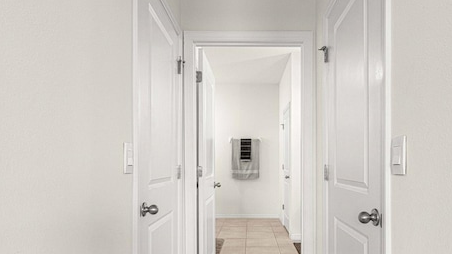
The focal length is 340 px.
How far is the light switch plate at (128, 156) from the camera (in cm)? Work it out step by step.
Opposite edges: (128, 142), (128, 174)
Real size ≈ 12.6 cm
Size in the image = 174 - 142 = 32 px
Depth = focal length * real size / size in the image = 340 * 12.6 / 32 = 133.9 cm
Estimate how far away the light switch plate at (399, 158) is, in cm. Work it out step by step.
Opposite edges: (398, 136), (398, 175)
Real size ≈ 12.5 cm
Size in the image = 175 - 136 = 39 px
Depth = focal length * real size / size in the image = 340 * 12.5 / 39 = 109.0 cm
